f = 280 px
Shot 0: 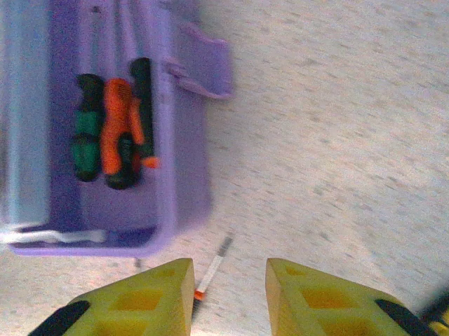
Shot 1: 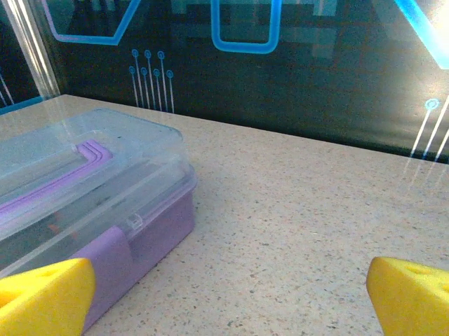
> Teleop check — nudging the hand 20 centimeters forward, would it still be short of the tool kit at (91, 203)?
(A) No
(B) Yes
A
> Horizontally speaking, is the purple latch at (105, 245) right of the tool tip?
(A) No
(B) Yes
A
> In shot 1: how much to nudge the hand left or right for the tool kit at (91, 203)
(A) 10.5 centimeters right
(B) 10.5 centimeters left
B
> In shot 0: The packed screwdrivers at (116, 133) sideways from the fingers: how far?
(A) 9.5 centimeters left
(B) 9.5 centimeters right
A
